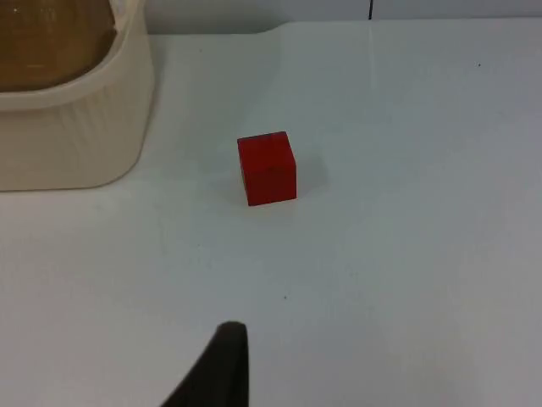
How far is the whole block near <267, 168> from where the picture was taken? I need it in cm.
47.1
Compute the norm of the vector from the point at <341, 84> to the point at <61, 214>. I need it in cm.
35.2
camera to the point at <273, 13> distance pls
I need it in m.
0.720
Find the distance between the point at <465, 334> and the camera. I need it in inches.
16.0
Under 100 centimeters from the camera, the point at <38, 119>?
yes
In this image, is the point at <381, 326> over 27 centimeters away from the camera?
yes
